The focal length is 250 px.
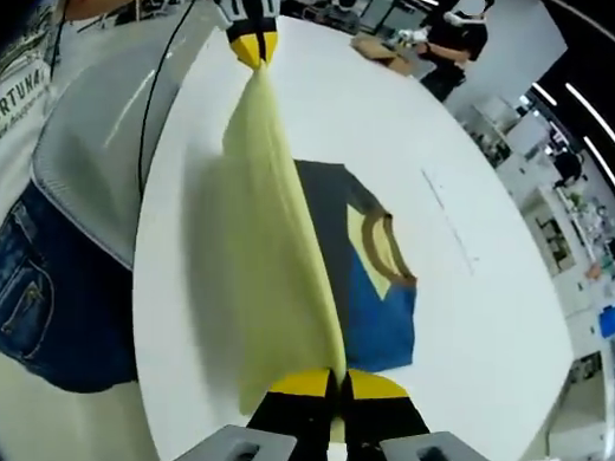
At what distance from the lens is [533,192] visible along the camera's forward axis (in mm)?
1559

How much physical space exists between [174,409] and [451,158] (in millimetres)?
883

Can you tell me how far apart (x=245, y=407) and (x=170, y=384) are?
0.255 ft

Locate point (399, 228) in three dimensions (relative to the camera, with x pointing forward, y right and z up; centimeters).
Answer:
(40.6, 15.5, 0.4)

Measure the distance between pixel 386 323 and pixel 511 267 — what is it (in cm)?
49.4

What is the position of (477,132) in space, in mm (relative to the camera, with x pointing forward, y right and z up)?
(2277, 1920, 1202)

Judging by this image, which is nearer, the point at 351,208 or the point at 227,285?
the point at 227,285

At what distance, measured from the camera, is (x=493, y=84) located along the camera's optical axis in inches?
75.64

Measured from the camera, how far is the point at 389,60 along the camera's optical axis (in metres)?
1.086

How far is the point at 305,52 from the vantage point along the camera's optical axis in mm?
800

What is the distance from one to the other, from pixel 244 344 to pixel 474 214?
618 millimetres

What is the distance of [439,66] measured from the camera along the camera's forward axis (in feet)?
3.898

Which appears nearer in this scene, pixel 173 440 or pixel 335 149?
pixel 173 440

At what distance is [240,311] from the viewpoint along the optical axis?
0.251 metres

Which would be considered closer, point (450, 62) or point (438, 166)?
point (438, 166)

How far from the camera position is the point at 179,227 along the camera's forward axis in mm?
278

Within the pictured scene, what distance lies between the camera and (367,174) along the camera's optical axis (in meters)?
0.457
